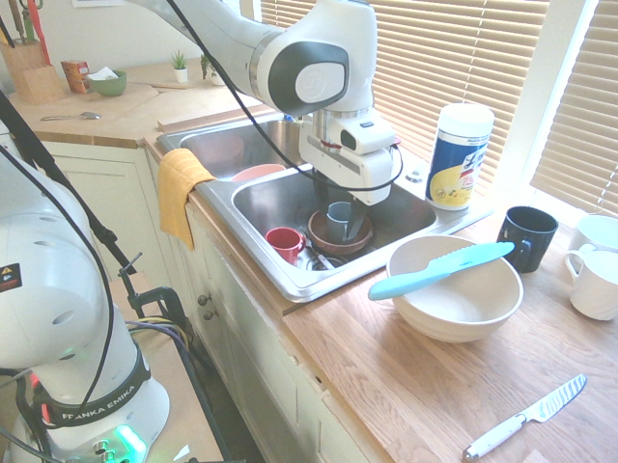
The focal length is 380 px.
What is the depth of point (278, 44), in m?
0.43
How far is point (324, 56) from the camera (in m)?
0.43
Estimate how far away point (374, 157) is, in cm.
51.5
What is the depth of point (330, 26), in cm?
44.2
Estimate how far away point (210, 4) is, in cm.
44.6
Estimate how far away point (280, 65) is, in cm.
42.1
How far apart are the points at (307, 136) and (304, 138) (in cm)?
0.9
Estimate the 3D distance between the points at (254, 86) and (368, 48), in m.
0.15
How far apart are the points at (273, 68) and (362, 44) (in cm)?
12.4
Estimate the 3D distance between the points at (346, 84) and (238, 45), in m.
0.15
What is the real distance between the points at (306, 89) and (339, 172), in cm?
17.2
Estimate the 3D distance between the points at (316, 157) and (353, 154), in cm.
11.9
